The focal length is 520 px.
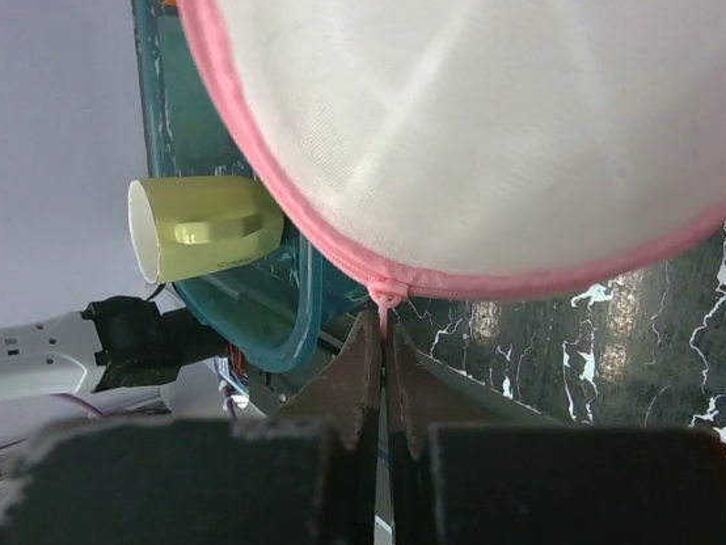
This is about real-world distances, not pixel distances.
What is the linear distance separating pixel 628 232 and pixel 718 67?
0.037m

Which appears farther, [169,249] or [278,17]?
[169,249]

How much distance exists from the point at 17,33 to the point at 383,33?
743 millimetres

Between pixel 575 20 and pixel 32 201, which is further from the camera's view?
pixel 32 201

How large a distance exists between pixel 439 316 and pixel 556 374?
0.086m

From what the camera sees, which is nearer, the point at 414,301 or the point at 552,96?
the point at 552,96

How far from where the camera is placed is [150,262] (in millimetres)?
424

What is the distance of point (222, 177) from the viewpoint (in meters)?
0.434

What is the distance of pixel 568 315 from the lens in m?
0.258

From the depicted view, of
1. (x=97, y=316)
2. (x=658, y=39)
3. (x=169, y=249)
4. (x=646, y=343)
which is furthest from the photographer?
(x=97, y=316)

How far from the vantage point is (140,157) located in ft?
2.581

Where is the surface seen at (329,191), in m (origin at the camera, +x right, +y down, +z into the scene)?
(-0.008, -0.020, 0.126)

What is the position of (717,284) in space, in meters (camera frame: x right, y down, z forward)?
(0.145, 0.005, 0.201)

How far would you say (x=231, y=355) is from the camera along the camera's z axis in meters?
0.595

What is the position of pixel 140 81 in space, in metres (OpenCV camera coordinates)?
(-0.292, -0.251, 0.683)

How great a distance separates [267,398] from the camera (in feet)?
1.818

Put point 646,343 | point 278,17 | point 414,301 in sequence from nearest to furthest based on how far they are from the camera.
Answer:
point 278,17 < point 646,343 < point 414,301

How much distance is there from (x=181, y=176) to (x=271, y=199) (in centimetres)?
8.8

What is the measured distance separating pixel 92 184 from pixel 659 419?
0.772 meters

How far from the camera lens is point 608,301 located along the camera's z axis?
240mm

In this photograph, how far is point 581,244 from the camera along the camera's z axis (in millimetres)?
114

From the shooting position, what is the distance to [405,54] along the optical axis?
108mm
